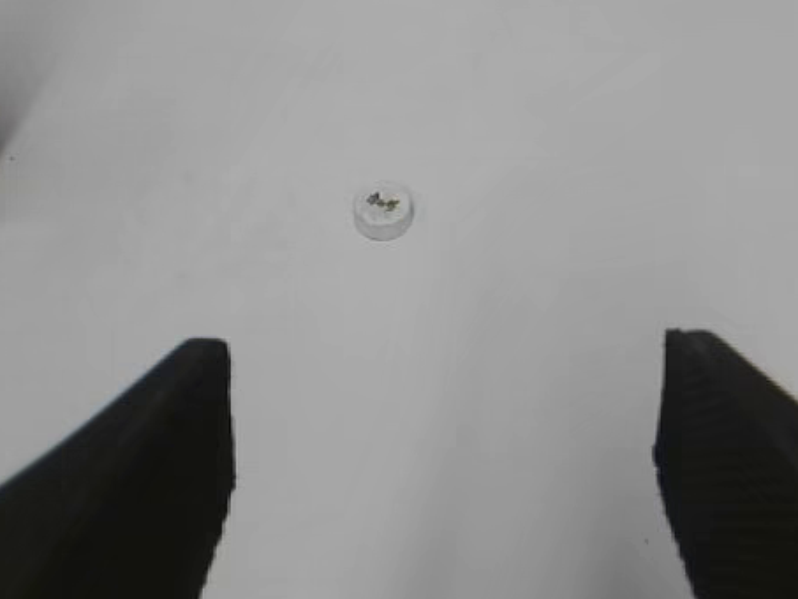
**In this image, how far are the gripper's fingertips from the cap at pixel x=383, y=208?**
0.311 m away.

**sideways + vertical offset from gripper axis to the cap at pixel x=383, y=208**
Shift 0.029 m left and 0.100 m down.

